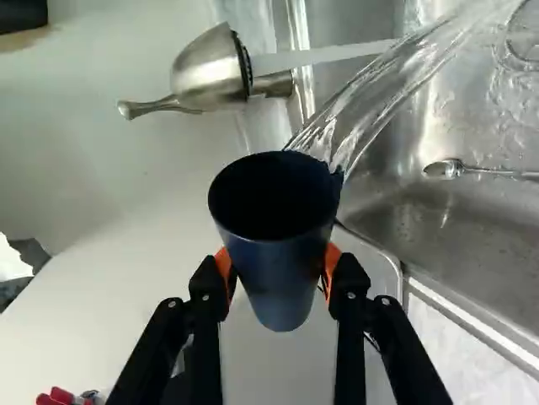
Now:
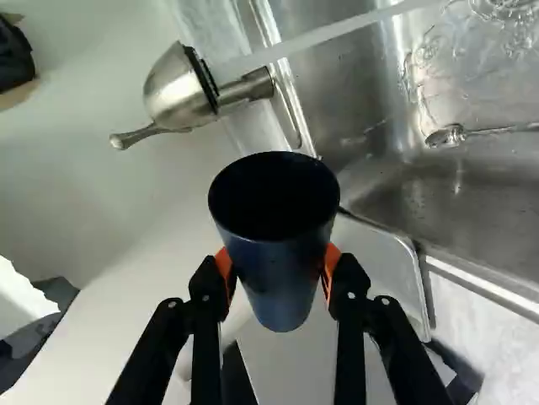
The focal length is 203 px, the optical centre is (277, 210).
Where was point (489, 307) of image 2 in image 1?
[459, 334]
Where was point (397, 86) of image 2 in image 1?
[407, 112]
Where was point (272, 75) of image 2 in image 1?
[293, 76]
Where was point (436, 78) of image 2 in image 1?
[447, 114]
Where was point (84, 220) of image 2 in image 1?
[70, 184]
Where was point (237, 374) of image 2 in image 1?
hidden
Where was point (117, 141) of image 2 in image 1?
[125, 109]
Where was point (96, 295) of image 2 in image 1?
[68, 265]
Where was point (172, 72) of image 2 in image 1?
[212, 52]
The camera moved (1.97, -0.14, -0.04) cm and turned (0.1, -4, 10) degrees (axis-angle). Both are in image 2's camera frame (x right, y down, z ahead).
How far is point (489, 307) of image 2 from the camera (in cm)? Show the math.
Match in image 1: (459, 334)
Lens distortion: too large to triangulate
Depth by eye ≈ 23.4 cm
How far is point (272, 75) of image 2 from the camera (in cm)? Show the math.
Match in image 1: (293, 76)
Lens distortion: small
Without the rotation = (293, 76) rotated by (-0.1, 4, -10) degrees = (284, 74)
Parallax in x = 284 - 272 = 12 px
Pixels from centre = 284 - 277 = 7 px
Depth = (focal length * move right - pixels from centre * move ahead) / parallax = (203 * 1.97 - 7 * (-0.04)) / 12 = (399.91 - (-0.28)) / 12 = 400.19 / 12 = 33.3 cm
